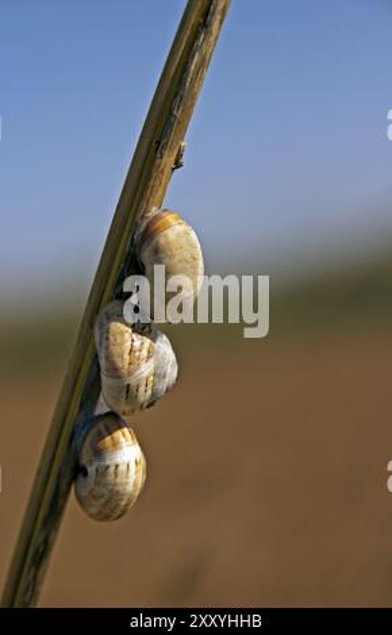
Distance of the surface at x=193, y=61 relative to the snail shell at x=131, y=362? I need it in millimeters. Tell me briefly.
Looks like 41 mm.
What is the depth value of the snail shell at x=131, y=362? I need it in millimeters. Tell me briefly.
About 169 mm.
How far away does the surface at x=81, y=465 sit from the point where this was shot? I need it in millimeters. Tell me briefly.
About 171 mm.
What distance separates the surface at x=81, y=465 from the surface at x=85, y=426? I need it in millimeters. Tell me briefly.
Somewhere around 8 mm.
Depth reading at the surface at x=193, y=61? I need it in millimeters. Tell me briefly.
Depth: 155 mm.
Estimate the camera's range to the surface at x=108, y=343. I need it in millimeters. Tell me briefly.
167 mm.
